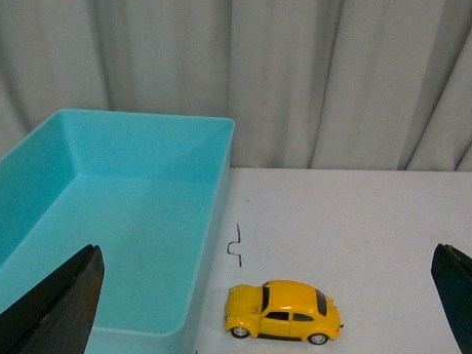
Question: Horizontal alignment with the yellow beetle toy requires moving which way, left or right?
Answer: Right

Question: Give me the depth of the yellow beetle toy.
Answer: 35.5cm

Question: Please report the up or down distance, in the wrist camera image, between the gripper's pointing line and the yellow beetle toy.
Answer: Down by 22.1cm

